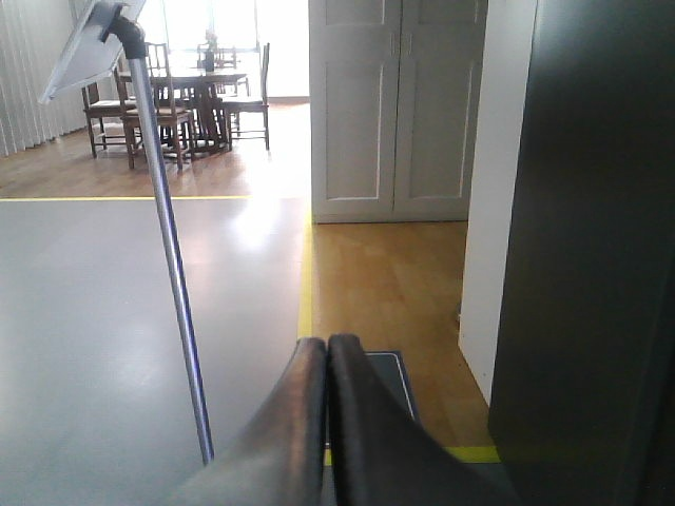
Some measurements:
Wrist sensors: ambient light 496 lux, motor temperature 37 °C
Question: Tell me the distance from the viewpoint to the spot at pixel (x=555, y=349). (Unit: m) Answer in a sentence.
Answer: The image puts the spot at pixel (x=555, y=349) at a depth of 0.96 meters.

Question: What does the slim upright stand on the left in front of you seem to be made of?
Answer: It seems to be made of shiny metal.

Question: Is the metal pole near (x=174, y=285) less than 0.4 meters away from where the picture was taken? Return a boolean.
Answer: false

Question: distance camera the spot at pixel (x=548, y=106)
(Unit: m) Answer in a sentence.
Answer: The spot at pixel (x=548, y=106) lies at roughly 0.95 meters from the camera.

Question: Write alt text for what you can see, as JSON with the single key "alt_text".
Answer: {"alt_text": "A room with a slim pole holding a tilted panel, yellow lines on the floor, pale double doors, and a table with chairs in the bright background."}

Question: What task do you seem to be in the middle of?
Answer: No particular task is clear from this view, as I can't see anything being handled.

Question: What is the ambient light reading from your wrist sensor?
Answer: The ambient light reading is 496 lux.

